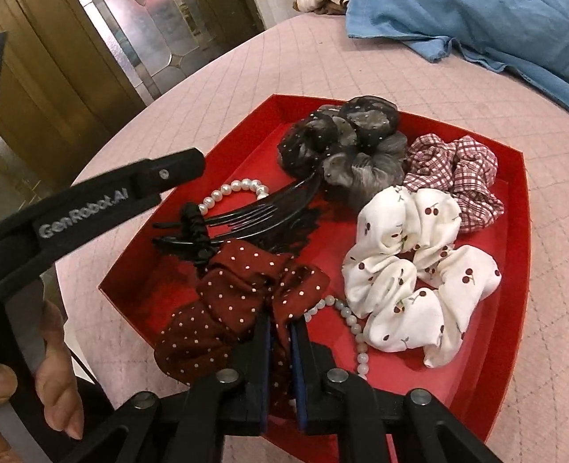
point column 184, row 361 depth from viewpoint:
10.8 cm
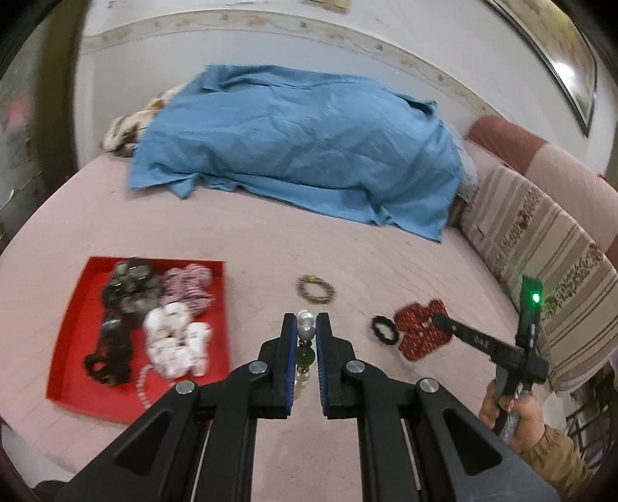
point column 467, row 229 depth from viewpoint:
73.9 cm
